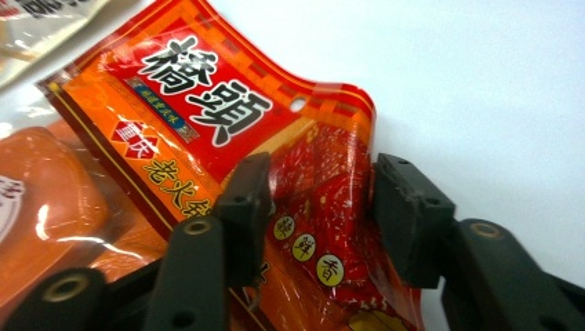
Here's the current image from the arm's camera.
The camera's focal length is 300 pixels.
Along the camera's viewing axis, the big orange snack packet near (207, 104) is 13.1 cm out.
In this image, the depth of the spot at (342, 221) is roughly 8.2 cm.
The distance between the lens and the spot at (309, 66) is 14.6 cm.
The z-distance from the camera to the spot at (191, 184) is 10.2 cm.
